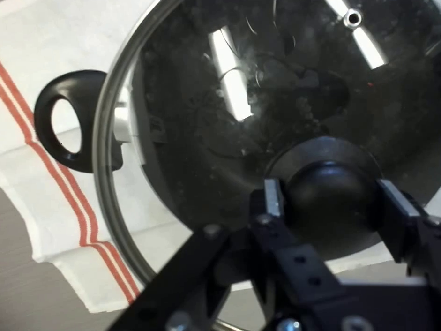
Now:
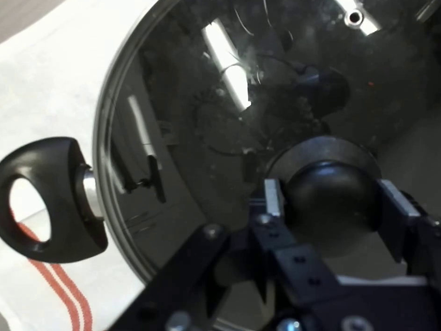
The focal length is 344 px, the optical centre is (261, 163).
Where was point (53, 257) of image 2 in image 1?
[80, 167]
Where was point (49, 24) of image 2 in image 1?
out of view
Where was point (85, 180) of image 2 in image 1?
[114, 108]
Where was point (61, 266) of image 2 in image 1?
[77, 182]
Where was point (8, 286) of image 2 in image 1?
[29, 192]
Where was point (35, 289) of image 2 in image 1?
[52, 198]
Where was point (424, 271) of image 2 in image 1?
on the gripper
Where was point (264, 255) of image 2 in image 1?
on the gripper
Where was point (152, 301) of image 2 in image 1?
on the gripper
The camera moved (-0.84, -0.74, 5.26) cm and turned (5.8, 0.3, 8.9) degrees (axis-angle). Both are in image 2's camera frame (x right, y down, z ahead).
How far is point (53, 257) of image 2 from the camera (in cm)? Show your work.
In image 1: (80, 167)
Lens distortion: small
Without the rotation = (80, 167) rotated by (-5.8, -0.3, -8.9) degrees = (81, 230)
Disparity in x = 81 − 53 = 28 px
Pixels from centre = 81 − 261 = -180 px
Depth = (focal length × move right − pixels from centre × move ahead) ÷ disparity = (344 × (-0.84) − (-180) × 5.26) ÷ 28 = (-288.96 − (-946.8)) ÷ 28 = 657.84 ÷ 28 = 23.5 cm
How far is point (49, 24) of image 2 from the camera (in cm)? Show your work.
In image 1: out of view, so can't triangulate
Estimated depth ≈ 27.8 cm
